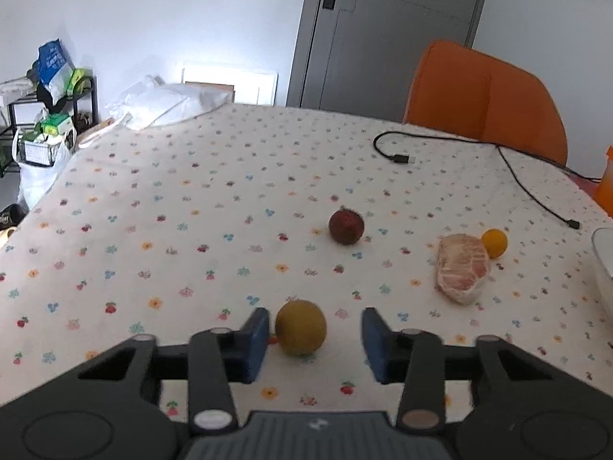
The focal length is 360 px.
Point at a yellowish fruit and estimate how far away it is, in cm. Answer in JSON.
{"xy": [299, 325], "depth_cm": 15.2}
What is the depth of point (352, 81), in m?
1.629
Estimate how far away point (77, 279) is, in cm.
17.4
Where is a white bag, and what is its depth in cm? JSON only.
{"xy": [36, 180], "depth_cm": 117.8}
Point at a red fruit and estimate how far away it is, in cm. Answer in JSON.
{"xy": [346, 224], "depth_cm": 24.5}
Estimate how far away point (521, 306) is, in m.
0.229
